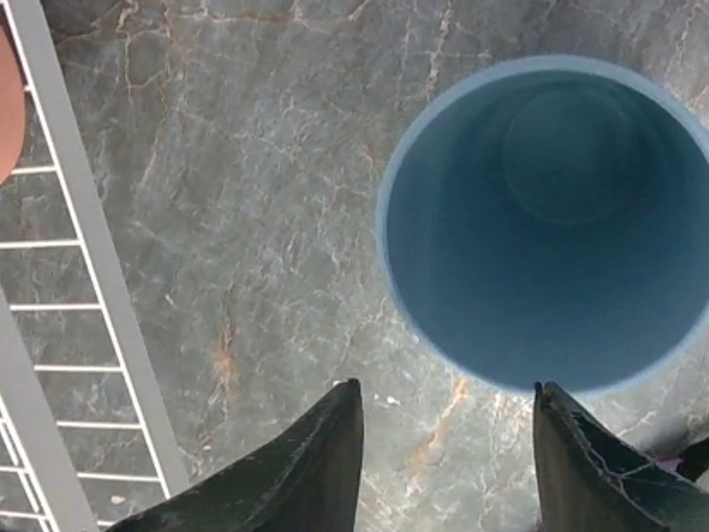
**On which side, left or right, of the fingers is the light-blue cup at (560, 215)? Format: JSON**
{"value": "right"}

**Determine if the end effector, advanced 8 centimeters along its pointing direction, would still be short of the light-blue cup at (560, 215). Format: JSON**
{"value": true}

